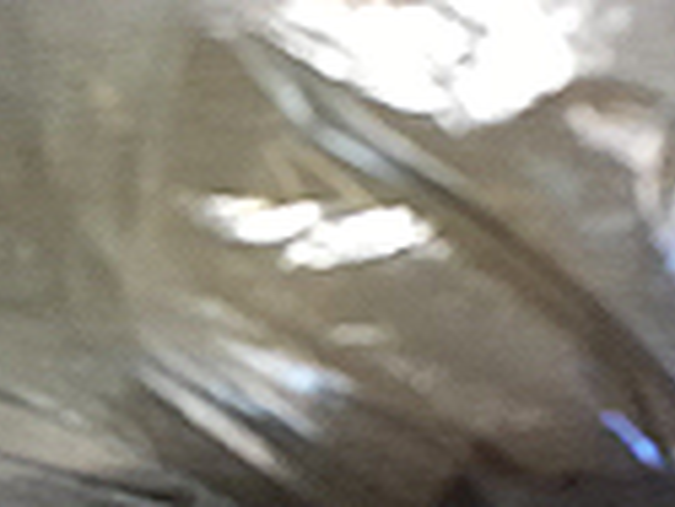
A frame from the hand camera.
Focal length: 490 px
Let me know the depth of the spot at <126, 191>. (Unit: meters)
approximately 0.205m
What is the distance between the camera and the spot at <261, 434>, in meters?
approximately 0.215m
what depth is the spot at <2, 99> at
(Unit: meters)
approximately 0.196m
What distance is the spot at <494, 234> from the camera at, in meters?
approximately 0.229m
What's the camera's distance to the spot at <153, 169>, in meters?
approximately 0.206m
